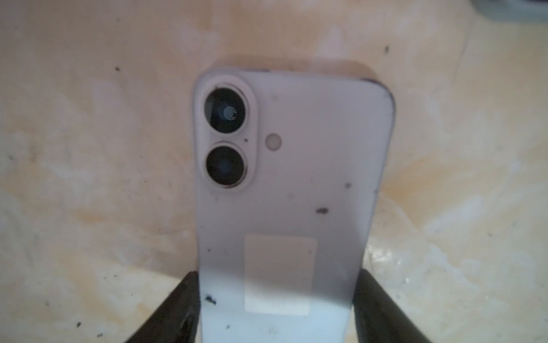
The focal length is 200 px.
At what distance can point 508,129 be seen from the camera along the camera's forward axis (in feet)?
0.240

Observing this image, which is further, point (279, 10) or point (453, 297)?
point (453, 297)

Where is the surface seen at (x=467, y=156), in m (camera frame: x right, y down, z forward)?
(0.075, -0.006, 0.077)

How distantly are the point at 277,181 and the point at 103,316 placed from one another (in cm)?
12.5

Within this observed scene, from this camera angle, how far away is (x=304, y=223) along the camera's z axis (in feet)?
0.259

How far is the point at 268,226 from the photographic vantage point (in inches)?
3.14

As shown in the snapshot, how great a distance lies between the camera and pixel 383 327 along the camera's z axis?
6.8 centimetres

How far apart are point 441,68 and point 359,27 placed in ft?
0.105

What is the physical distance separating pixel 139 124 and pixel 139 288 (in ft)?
0.261

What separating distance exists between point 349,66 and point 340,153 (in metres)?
0.029

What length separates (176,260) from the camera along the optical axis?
99 millimetres

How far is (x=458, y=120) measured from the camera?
2.89 inches

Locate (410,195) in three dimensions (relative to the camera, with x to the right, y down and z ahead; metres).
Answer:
(0.057, 0.009, 0.083)

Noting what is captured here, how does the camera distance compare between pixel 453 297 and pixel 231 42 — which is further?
pixel 453 297

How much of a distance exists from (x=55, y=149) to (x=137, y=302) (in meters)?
0.079

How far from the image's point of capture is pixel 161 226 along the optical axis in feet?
0.307

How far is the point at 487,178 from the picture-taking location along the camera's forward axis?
3.11 inches

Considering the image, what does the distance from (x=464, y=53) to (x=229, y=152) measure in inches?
3.42

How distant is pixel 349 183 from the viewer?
74 mm

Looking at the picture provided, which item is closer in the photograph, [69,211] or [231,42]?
[231,42]

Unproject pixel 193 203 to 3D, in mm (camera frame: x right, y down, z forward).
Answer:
(-35, 13, 89)
